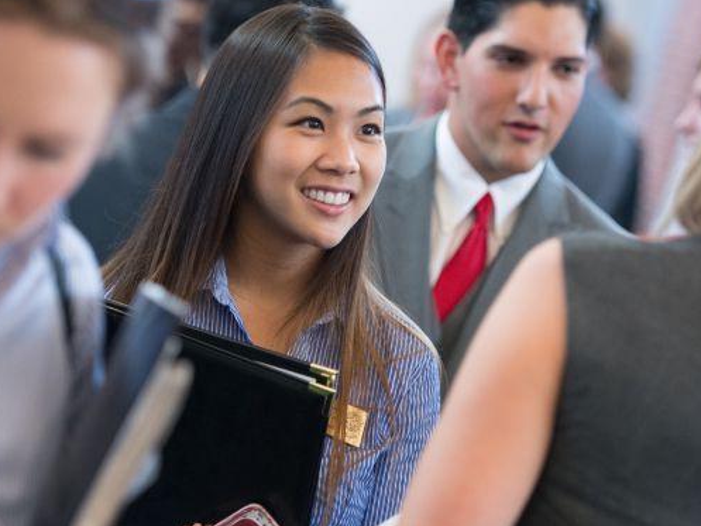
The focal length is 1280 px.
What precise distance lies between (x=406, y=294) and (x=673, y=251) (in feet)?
5.18

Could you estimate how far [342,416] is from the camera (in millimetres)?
2163

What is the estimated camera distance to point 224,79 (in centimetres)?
234

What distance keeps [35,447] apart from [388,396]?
1173 mm

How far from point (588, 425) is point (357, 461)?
0.86m

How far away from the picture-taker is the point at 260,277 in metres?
2.34

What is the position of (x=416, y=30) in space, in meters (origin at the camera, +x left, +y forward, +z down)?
(-0.39, 7.50, -1.36)

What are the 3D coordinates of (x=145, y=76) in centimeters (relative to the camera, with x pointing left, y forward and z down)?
(17, 108, -16)

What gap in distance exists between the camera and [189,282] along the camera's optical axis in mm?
2273

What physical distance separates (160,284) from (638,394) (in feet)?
3.75

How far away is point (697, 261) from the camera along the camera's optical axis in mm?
1363

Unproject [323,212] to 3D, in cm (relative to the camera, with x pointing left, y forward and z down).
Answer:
(5, 228, -9)

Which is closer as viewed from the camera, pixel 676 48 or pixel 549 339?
pixel 549 339

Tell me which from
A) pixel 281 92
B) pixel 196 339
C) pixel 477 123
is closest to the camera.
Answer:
pixel 196 339

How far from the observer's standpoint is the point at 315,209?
7.46 feet

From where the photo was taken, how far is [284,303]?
2335 millimetres

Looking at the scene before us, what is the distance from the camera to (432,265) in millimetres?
3055

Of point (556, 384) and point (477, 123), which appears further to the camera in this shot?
point (477, 123)

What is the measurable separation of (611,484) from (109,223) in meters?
2.14

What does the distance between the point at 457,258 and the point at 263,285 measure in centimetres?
84

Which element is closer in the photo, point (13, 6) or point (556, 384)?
point (13, 6)

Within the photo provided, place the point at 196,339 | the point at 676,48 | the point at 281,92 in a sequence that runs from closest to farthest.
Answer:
the point at 196,339 → the point at 281,92 → the point at 676,48

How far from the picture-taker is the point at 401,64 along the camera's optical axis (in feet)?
24.6
